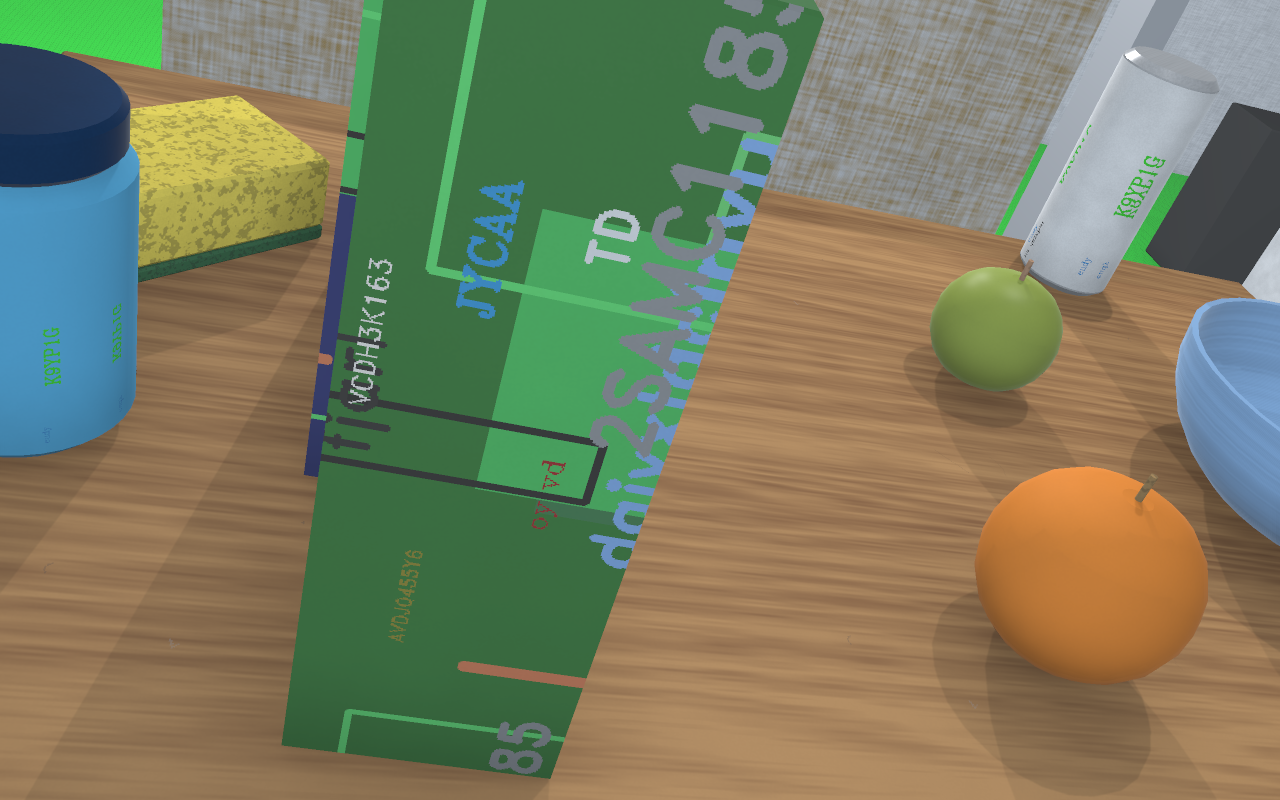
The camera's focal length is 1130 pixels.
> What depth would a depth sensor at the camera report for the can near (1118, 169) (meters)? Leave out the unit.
0.619
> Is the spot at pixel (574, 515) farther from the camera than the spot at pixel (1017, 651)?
no
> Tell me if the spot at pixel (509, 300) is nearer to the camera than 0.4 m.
yes
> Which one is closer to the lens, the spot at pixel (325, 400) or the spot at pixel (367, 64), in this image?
spot at pixel (367, 64)
